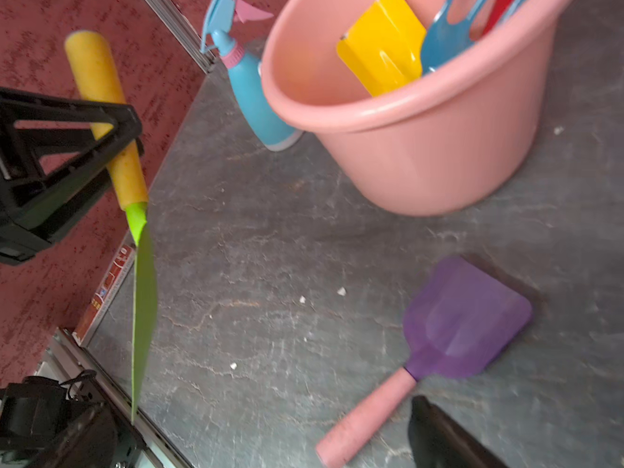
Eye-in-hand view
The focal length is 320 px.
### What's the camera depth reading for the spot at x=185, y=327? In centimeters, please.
43.9

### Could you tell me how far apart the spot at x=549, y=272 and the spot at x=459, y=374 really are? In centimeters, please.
10.5

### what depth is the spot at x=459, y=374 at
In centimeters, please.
27.5

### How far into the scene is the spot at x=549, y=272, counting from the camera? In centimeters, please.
29.2

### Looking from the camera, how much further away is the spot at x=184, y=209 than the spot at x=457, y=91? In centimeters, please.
38.2

